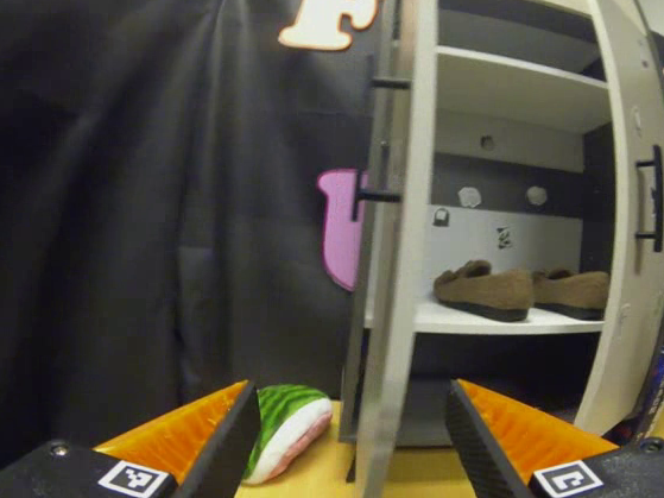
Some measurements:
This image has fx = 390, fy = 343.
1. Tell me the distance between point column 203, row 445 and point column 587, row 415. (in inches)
20.5 in
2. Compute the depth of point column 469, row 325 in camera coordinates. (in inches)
18.5 in
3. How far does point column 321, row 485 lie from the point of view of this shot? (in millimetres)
474 mm
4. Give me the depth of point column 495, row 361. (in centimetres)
69.2 cm
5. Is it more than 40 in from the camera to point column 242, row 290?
no
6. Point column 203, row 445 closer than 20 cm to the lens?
yes
